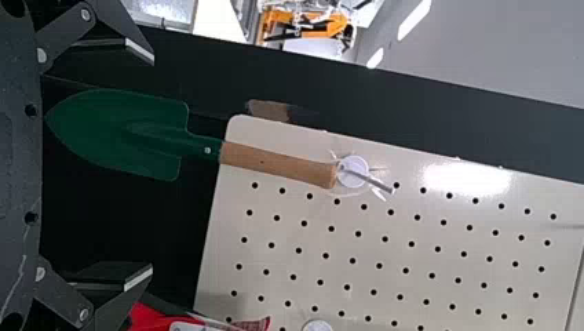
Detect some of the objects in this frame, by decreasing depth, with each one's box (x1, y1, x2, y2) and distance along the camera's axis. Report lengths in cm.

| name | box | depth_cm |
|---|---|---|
| white pegboard | [194, 116, 584, 331] | 31.8 |
| white suction hook | [337, 154, 394, 194] | 30.5 |

